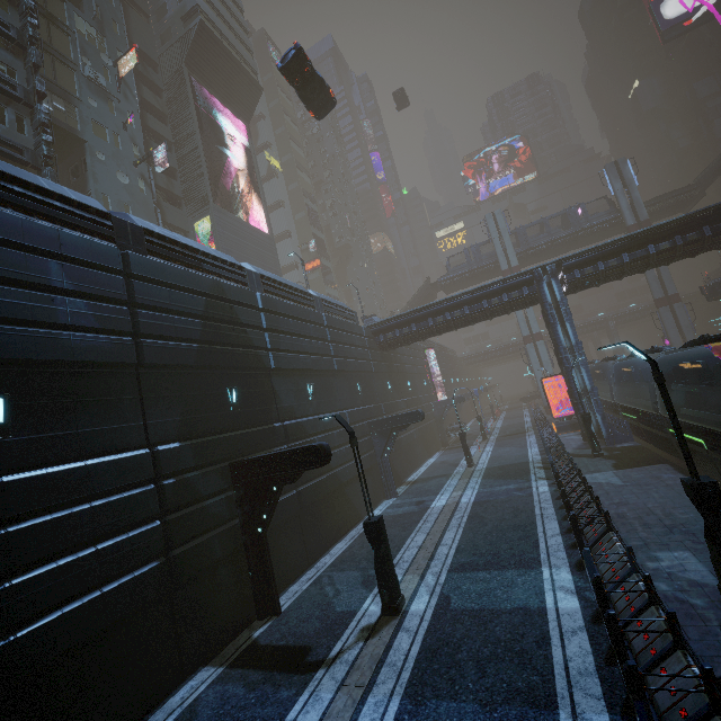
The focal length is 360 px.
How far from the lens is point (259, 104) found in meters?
67.5

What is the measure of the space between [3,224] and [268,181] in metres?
65.2

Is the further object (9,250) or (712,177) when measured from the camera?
(712,177)

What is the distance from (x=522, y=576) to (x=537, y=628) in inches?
91.3

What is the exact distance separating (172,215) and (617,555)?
37505 millimetres

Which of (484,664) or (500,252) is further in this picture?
(500,252)

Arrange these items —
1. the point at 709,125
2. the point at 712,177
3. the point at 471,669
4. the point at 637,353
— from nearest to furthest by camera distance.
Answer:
the point at 471,669
the point at 637,353
the point at 712,177
the point at 709,125

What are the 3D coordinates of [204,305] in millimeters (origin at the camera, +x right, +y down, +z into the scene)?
(-5677, -1988, 13117)

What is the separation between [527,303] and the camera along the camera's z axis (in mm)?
24875

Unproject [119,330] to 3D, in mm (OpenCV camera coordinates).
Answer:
(-6661, -827, 9984)

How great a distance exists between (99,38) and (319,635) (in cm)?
4289

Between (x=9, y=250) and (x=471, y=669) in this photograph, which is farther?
(x=9, y=250)

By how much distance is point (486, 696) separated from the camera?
655 centimetres

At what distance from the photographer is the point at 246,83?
40.7m

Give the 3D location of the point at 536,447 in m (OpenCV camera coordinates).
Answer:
(13.21, 6.54, 27.02)

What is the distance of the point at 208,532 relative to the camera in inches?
431

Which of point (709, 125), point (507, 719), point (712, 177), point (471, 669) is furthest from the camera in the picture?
point (709, 125)

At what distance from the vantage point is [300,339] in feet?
60.7

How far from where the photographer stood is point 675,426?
7809 mm

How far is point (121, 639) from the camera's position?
8.20 meters

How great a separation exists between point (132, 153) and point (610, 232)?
52.3 metres

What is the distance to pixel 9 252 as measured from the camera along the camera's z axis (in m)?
8.15

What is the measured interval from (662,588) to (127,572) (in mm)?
12549
